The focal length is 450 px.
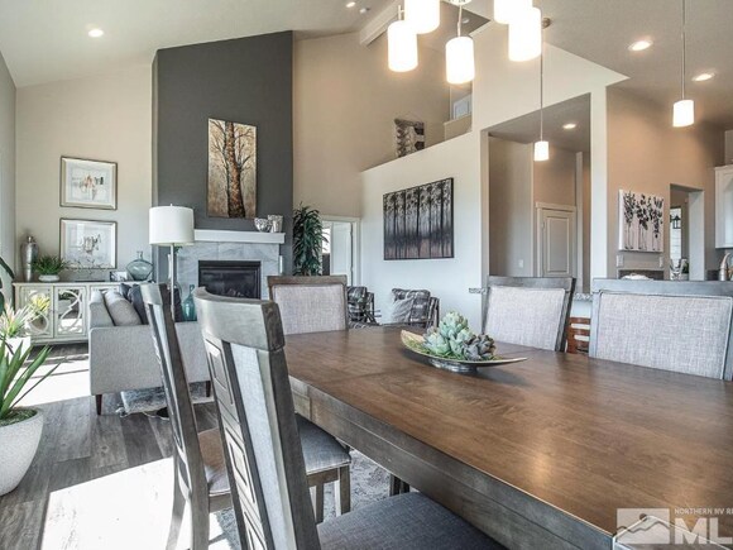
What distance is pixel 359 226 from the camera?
8398 millimetres

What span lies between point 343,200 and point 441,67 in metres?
3.40

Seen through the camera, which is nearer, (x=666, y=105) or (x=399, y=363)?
(x=399, y=363)

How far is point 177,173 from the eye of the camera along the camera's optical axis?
6.03m

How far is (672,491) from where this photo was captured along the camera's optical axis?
0.64 m

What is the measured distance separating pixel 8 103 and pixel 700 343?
6.89 meters

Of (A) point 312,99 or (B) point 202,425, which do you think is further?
(A) point 312,99

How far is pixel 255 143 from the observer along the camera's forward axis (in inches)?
260

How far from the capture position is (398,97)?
8555 mm

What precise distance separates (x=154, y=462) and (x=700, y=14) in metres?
4.42

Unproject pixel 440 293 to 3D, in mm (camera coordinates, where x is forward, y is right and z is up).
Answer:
(6524, 1063, -273)

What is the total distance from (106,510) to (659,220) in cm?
531

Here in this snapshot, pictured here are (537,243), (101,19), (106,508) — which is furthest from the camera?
(537,243)

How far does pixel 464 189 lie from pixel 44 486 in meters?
5.28

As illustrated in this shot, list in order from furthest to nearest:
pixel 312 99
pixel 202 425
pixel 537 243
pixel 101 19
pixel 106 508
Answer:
1. pixel 312 99
2. pixel 537 243
3. pixel 101 19
4. pixel 202 425
5. pixel 106 508

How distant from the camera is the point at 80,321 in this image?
19.6ft

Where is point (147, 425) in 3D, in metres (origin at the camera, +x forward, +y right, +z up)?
(3.07, -1.49, -1.02)

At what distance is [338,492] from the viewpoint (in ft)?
5.06

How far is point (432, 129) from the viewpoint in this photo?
349 inches

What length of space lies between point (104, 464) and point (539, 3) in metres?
3.94

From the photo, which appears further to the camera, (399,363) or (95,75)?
(95,75)

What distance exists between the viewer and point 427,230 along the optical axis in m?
6.70

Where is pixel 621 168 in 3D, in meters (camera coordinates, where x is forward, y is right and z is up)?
(4.47, 2.49, 1.04)
